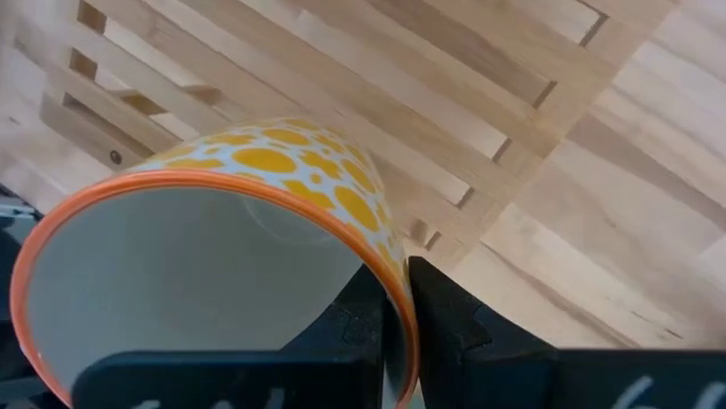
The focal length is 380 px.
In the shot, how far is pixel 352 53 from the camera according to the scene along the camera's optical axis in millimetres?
171

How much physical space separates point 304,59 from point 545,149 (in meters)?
0.12

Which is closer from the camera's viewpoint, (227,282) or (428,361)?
(428,361)

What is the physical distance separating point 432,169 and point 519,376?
0.14 metres

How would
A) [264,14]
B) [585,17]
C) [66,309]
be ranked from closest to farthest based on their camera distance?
1. [66,309]
2. [585,17]
3. [264,14]

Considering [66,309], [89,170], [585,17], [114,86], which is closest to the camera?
[66,309]

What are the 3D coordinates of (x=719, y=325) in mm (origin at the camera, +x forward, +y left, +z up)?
(319, -306, -103)

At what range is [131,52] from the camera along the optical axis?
7.94 inches

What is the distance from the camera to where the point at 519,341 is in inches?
2.39

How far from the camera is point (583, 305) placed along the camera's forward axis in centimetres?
34.5

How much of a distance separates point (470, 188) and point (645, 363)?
144 millimetres

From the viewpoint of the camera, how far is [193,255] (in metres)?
0.14

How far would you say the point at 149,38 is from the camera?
7.69 inches

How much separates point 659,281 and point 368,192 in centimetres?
33.5

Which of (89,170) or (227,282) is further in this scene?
(89,170)

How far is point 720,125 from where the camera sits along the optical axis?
272 millimetres

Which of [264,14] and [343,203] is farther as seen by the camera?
[264,14]

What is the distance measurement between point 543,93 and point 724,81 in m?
0.21

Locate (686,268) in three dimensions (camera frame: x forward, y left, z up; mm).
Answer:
(311, -271, -54)

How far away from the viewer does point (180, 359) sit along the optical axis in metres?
0.04

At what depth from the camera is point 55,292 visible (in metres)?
0.10

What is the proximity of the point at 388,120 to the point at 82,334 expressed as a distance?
139 mm

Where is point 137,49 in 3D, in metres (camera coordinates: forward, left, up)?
(0.200, 0.121, 0.084)
